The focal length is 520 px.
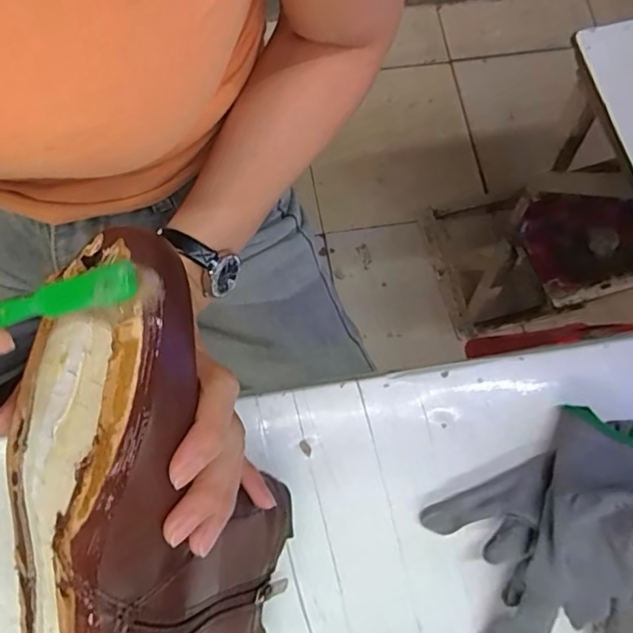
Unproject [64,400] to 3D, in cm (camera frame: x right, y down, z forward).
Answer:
(-10.3, 3.3, 20.3)

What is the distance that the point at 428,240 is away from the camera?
1261mm

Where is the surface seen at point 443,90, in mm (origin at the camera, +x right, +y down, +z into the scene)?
(311, -578, 1329)

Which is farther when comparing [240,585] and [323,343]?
[323,343]

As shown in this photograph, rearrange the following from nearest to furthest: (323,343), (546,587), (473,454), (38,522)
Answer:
(38,522) < (546,587) < (473,454) < (323,343)

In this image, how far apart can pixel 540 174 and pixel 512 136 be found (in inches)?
5.11

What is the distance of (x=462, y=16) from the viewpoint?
1401 millimetres

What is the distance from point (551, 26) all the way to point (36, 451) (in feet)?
5.518

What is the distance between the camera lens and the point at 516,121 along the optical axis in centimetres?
136.9

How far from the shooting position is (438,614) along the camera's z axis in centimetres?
36.4

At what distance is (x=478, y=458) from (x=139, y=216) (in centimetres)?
28.2

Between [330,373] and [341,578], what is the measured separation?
0.149m

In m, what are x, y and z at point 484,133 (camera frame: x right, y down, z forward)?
(0.439, -0.498, 1.434)

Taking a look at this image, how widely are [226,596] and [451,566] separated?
16.5cm

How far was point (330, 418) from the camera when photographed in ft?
1.201

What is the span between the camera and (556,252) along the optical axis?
99.1 cm

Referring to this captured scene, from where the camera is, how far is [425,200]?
1295mm

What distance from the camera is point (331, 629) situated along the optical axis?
1.151 ft

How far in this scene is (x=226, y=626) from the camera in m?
0.280

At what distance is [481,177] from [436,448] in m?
1.064

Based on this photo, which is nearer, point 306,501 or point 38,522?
point 38,522

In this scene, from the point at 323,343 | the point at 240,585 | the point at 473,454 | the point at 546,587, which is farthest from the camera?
the point at 323,343

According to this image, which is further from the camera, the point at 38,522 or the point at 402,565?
the point at 402,565
